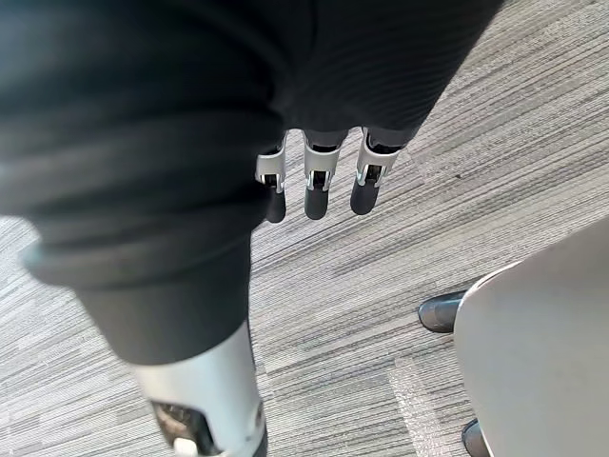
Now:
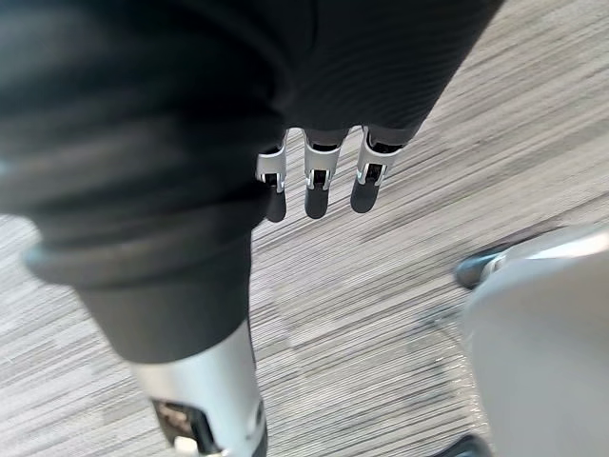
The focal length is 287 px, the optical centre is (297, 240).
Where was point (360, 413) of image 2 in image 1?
[321, 438]
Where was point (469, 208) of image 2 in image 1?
[439, 247]
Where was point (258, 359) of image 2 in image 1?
hidden
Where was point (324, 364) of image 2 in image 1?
[293, 390]
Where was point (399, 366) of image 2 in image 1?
[359, 398]
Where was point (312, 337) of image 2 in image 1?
[284, 365]
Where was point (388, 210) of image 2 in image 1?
[360, 246]
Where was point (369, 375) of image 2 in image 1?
[332, 405]
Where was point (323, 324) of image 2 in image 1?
[294, 353]
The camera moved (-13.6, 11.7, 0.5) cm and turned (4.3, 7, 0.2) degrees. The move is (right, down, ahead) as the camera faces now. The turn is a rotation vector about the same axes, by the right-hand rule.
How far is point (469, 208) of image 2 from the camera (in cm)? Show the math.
In image 1: (439, 247)
Lens distortion: small
Corrected for the turn = (439, 247) rotated by (-4.3, -7, -0.2) degrees = (398, 267)
Shift in x = 398 - 469 = -71 px
Pixels from centre = 398 - 297 = 101 px
Depth = (focal length * move right - pixels from centre * move ahead) / shift = (287 * (-13.6) - 101 * 0.5) / (-71) = (-3903.2 - 50.5) / (-71) = -3953.7 / (-71) = 55.7 cm
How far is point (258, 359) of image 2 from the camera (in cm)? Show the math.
In image 1: hidden, so can't triangulate
Depth: about 61.5 cm
